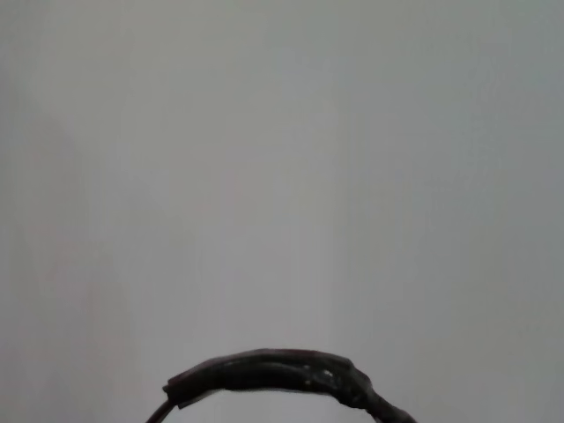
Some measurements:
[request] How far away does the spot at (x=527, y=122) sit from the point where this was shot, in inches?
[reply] I'd estimate 15.6in.
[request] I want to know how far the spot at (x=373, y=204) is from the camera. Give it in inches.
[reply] Looks like 19.3in.
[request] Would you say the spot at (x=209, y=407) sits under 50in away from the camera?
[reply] Yes.
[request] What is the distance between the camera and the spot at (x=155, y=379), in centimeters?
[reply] 68.6cm from the camera.
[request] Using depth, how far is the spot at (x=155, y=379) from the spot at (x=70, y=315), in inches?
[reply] Around 8.2in, point to point.
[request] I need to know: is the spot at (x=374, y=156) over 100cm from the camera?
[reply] No.
